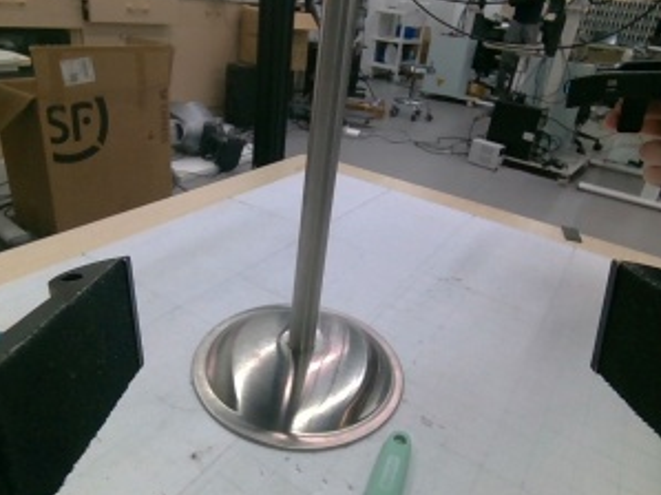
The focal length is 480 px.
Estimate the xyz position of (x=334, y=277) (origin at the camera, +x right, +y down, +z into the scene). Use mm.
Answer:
(4, 29, 464)

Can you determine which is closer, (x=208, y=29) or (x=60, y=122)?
(x=60, y=122)

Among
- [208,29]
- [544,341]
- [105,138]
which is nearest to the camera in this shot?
[544,341]

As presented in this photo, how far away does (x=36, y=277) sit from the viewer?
404 mm

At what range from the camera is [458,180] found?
2843mm

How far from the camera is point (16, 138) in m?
1.564

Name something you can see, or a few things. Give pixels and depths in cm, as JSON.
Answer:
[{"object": "steel stand", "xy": [297, 374], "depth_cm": 32.6}, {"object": "spatula", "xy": [387, 478], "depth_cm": 26.6}]

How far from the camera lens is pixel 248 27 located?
330.8 cm

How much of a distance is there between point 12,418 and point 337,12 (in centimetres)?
23.3

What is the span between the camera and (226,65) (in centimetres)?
325.3

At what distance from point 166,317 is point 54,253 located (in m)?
0.154

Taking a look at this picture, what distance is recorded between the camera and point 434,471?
0.911 ft

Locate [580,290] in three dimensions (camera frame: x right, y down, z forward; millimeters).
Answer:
(258, 45, 500)

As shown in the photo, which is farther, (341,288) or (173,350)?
(341,288)

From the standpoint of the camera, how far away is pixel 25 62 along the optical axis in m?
1.327

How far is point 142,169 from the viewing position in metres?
1.854

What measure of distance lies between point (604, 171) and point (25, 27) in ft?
11.864

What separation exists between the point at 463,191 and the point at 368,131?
1.189 meters
